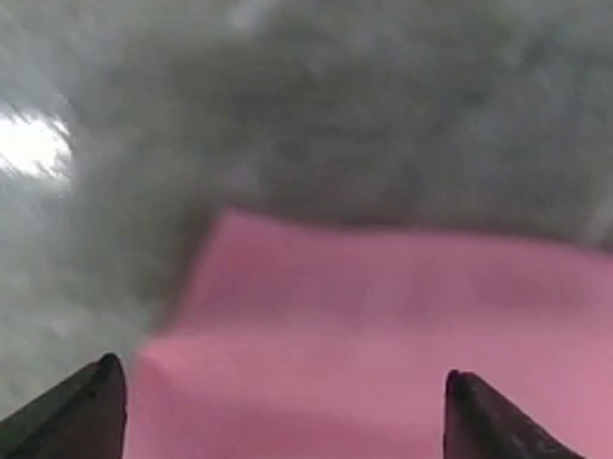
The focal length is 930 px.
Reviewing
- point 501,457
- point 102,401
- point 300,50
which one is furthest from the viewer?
point 300,50

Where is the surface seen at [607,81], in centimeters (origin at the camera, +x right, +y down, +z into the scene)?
(5.4, -2.6, 16.5)

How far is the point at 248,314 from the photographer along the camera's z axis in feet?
0.588

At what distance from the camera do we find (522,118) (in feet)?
0.549

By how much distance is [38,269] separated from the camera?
174mm

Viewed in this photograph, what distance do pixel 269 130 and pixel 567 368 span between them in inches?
3.11

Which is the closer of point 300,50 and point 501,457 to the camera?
point 501,457

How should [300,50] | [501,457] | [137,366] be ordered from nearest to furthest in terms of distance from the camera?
[501,457] → [300,50] → [137,366]

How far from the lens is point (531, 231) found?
0.581 feet

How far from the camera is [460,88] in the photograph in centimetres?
16.4

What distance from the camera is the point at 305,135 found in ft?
0.545

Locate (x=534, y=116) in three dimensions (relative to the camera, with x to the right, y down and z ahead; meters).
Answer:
(0.041, -0.020, 0.167)

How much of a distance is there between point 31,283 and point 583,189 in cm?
10.6

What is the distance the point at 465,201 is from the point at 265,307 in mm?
43

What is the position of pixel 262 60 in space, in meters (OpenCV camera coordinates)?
(-0.007, -0.029, 0.160)

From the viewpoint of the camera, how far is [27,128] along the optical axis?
0.532 ft

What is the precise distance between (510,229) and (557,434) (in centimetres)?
4.9

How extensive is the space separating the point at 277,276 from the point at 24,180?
4.9cm

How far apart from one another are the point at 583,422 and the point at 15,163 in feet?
0.412

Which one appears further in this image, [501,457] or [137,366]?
[137,366]

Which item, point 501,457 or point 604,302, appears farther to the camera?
point 604,302

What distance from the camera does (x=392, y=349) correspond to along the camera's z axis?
183 mm

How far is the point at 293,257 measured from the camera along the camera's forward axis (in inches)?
6.91
